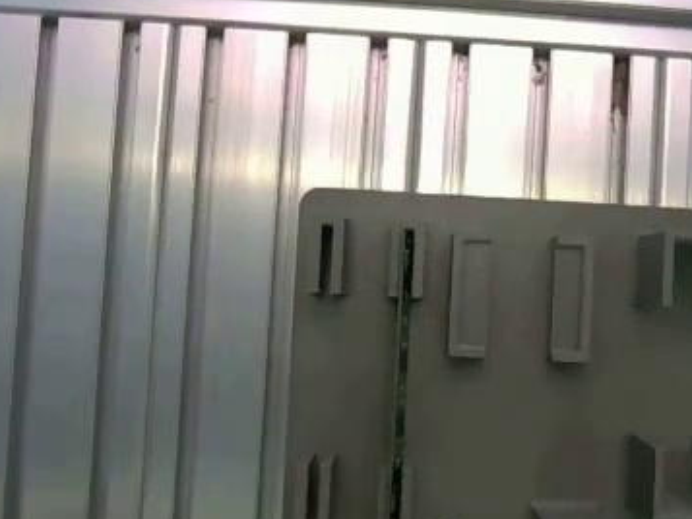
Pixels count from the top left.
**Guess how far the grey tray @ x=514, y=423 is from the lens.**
353 millimetres.

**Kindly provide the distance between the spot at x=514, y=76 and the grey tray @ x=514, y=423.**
167 millimetres.

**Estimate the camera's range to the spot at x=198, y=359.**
376 millimetres.

